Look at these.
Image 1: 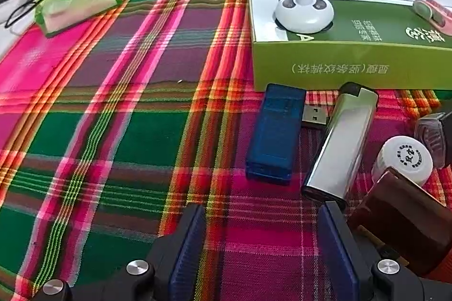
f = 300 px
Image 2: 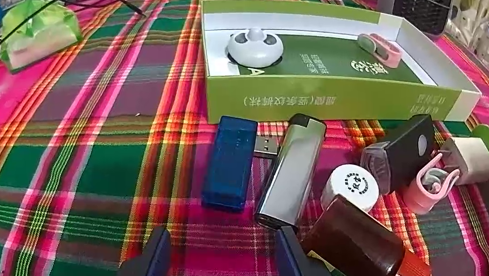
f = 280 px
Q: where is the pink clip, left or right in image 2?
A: right
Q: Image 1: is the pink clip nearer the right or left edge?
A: right
